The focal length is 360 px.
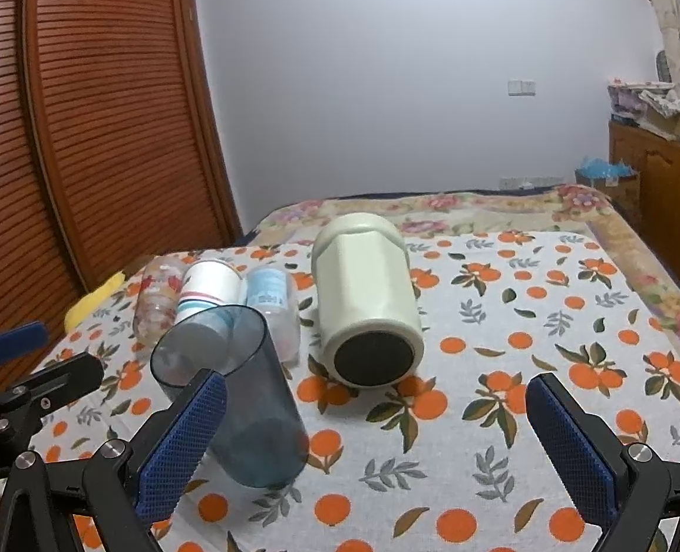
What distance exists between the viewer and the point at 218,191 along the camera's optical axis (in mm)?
1446

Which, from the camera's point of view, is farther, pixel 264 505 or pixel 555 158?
pixel 555 158

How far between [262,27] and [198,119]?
3.829ft

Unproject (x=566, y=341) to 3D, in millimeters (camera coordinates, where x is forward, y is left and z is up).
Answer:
(253, -184, -55)

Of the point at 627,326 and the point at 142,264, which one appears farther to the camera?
the point at 142,264

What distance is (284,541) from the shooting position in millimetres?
163

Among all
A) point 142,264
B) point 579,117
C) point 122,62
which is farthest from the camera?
point 579,117

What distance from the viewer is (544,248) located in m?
0.389

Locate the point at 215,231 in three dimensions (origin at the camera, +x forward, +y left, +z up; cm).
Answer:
(142.5, 51.1, 18.0)

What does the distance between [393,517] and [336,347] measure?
0.369 ft

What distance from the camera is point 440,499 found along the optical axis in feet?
0.559

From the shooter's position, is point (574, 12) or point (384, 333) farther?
point (574, 12)

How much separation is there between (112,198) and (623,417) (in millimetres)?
1169

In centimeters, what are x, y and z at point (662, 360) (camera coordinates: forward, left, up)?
(19.8, -25.4, -7.1)

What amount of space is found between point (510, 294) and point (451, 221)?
91.9 cm

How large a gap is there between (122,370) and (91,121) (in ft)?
2.807

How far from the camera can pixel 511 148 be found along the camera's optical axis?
1.943 m

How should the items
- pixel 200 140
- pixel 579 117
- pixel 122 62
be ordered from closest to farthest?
pixel 122 62
pixel 200 140
pixel 579 117

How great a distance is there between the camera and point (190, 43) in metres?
1.143

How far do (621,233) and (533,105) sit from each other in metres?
1.312

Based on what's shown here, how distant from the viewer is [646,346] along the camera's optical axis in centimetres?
21.6

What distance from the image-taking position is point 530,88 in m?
1.721

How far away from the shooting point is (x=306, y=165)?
233.6 cm
